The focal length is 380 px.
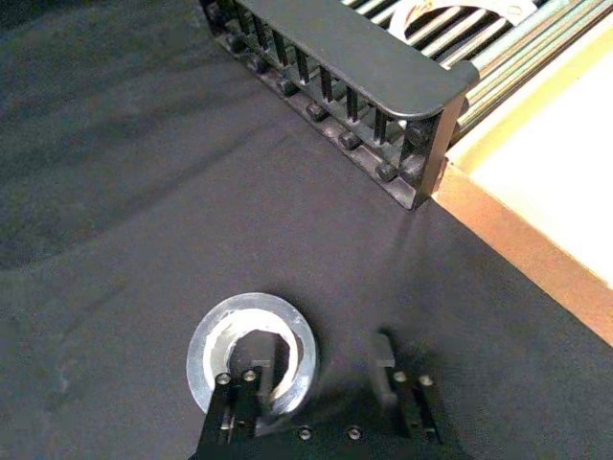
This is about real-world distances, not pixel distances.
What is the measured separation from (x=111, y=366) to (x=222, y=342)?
6.5 centimetres

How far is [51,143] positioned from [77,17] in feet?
0.474

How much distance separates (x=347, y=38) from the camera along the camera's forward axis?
0.155 meters

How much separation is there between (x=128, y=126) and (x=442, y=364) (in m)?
0.254

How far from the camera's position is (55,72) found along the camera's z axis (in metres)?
0.306

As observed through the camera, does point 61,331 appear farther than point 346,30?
Yes

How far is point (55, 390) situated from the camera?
19.4 centimetres

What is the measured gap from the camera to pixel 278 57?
233 millimetres

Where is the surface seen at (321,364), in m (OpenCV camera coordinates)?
(0.006, 0.062, 0.182)

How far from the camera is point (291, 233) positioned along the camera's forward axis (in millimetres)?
214

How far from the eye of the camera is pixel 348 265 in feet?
0.661

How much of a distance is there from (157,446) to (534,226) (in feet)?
0.656

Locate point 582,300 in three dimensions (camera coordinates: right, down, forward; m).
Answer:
(0.121, 0.029, 0.165)

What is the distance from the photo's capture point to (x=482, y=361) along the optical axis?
173 mm

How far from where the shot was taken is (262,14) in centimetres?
17.0

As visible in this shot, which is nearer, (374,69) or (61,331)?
(374,69)

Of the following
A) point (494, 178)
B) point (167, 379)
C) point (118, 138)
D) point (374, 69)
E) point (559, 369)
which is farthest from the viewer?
point (118, 138)

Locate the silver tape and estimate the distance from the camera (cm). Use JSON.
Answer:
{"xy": [251, 347], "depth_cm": 18.5}
